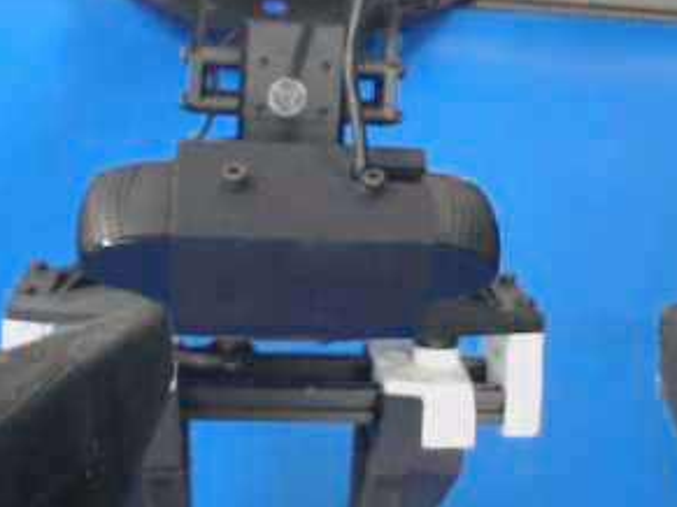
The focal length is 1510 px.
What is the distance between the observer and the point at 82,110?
2.263 feet

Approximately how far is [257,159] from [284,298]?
0.104 ft

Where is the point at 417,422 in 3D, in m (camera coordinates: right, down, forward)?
(0.019, 0.041, 0.367)

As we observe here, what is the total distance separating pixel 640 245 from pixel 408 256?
0.345m

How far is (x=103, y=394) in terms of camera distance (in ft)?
0.444

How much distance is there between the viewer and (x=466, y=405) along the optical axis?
1.196 ft

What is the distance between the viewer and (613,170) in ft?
2.262

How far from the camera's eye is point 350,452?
0.537 metres

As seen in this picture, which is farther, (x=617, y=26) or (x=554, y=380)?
(x=617, y=26)

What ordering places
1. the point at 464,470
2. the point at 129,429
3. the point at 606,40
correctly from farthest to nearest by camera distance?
the point at 606,40
the point at 464,470
the point at 129,429

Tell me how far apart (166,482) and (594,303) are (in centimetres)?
28.2

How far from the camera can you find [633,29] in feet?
2.589

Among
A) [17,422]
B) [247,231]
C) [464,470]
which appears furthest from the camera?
[464,470]

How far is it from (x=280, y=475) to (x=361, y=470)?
0.455 ft

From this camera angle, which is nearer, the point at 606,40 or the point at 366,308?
the point at 366,308

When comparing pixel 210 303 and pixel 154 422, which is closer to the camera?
pixel 154 422

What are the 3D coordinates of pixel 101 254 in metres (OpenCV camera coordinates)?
(-0.050, 0.000, 0.323)

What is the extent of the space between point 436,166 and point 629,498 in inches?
7.99

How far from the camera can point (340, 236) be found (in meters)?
0.321

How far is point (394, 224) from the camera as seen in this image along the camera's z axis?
32.4 centimetres

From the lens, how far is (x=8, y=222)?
2.032 ft

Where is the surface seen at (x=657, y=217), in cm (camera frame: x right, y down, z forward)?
(14.1, -1.6, 66.4)

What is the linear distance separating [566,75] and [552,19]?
0.052 meters
